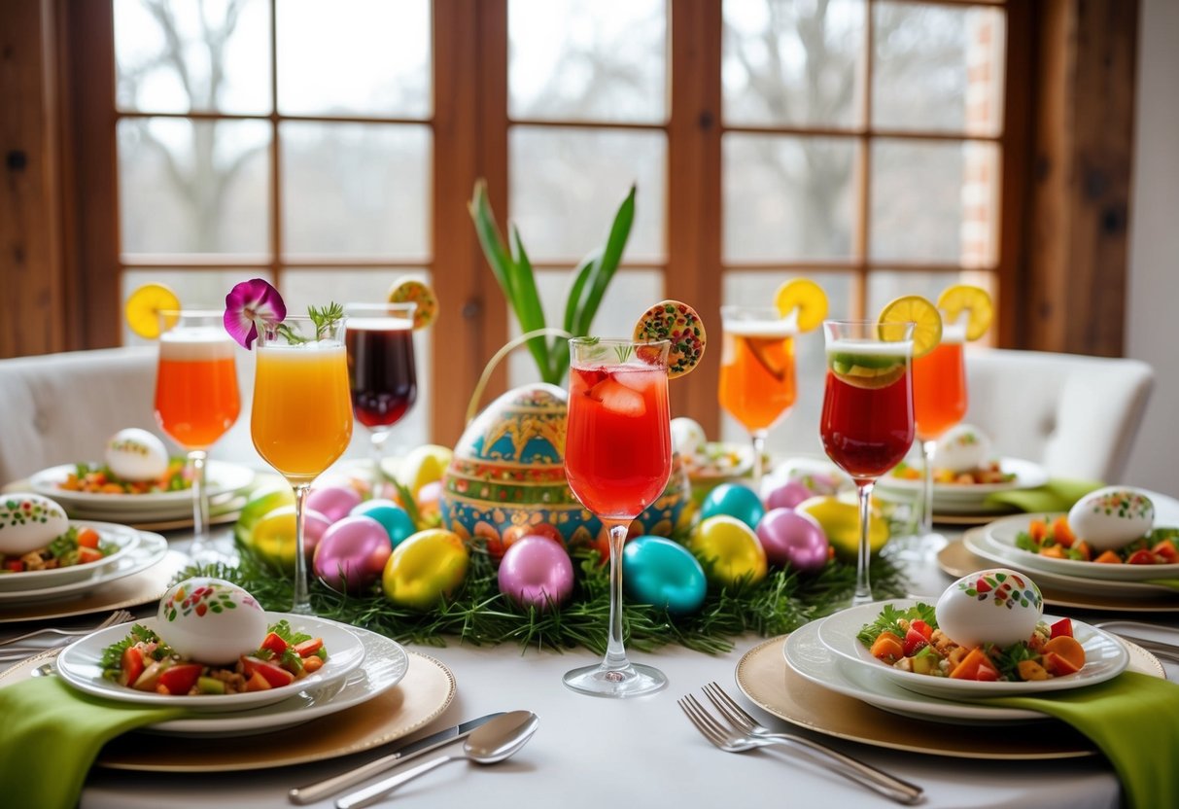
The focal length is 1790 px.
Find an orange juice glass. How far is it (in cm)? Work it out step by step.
Location: (302, 414)
Edge pixels: (299, 613), (302, 317)
Size in the image = √((302 - 299)² + (613 - 317)²) = 296 px
True size ≈ 22.3 cm
Depth = focal length × true size / size in the image = 1790 × 22.3 / 296 = 134.9 cm
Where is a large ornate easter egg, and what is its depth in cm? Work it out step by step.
Location: (531, 475)
Edge pixels: (450, 461), (681, 509)
Size in the image = √((681 - 450)² + (509 - 461)²) = 236 px
True size ≈ 18.5 cm
Depth = focal length × true size / size in the image = 1790 × 18.5 / 236 = 140.3 cm
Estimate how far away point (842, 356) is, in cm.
140.1
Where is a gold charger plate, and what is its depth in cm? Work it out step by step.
Location: (885, 724)
Edge pixels: (737, 682), (1094, 753)
Size in the image = √((1094 - 737)² + (753 - 682)²) = 364 px
True size ≈ 22.3 cm
Depth = focal length × true size / size in the image = 1790 × 22.3 / 364 = 109.7 cm
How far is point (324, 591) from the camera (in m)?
1.365
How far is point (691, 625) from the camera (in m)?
1.301
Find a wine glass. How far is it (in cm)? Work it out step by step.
Location: (618, 475)
Edge pixels: (614, 694), (618, 341)
Size in the image = √((618 - 614)² + (694 - 341)²) = 353 px
True size ≈ 24.3 cm
Depth = focal length × true size / size in the image = 1790 × 24.3 / 353 = 123.2 cm
